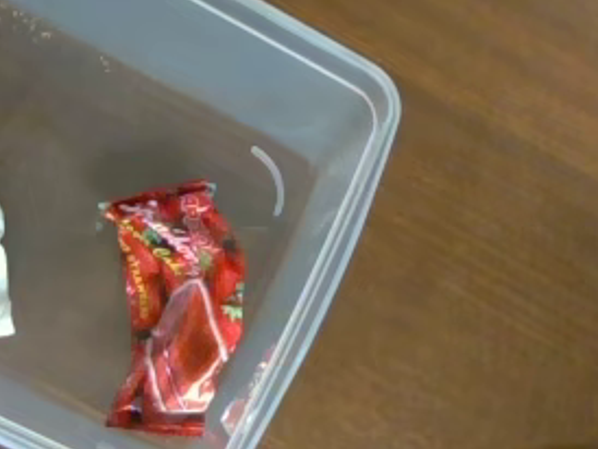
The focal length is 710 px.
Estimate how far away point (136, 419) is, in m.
0.31
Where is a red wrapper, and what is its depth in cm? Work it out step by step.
Location: (182, 256)
Opposite edges: (175, 188), (177, 435)
Apparent size = √((177 − 175)² + (435 − 188)²) = 247 px
Real size ≈ 10.9 cm
Depth = focal length × real size / apparent size = 710 × 10.9 / 247 = 31.3 cm
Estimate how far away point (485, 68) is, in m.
0.42
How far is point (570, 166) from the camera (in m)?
0.41
